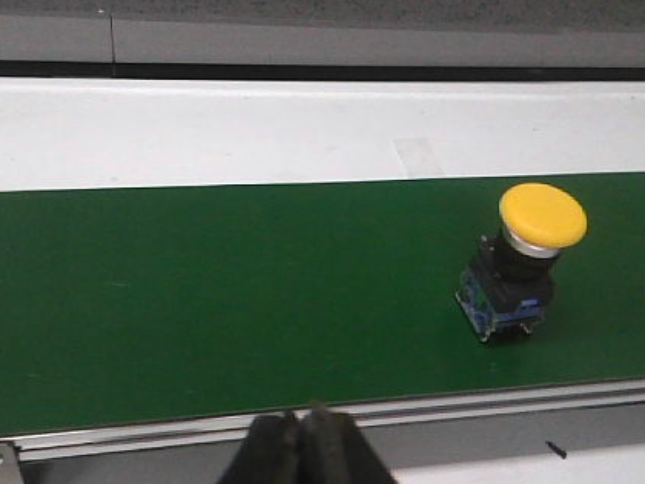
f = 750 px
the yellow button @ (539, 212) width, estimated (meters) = 0.035
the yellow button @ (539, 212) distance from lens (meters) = 0.323
